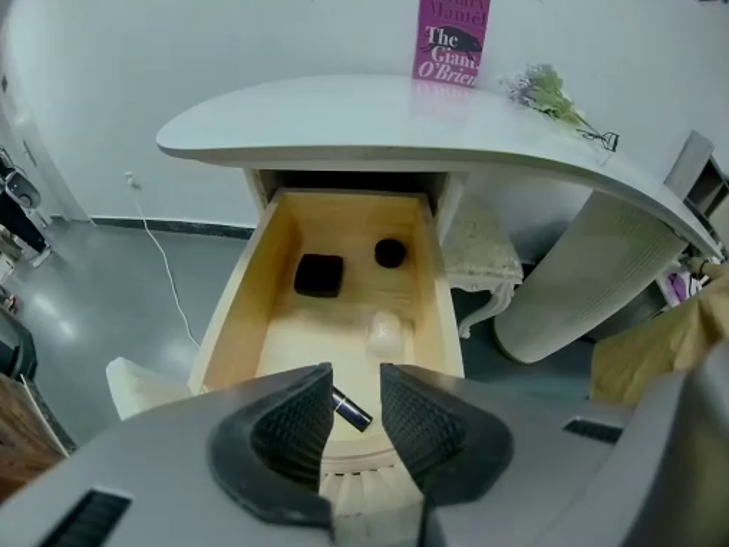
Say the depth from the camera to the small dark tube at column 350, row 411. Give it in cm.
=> 20.5 cm
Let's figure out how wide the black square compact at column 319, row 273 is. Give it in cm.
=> 6.9 cm
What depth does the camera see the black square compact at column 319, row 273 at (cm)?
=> 31.0 cm
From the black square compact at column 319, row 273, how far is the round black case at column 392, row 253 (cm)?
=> 11.7 cm
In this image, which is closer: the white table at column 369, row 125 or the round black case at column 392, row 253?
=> the white table
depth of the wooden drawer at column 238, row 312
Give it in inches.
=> 7.9 in
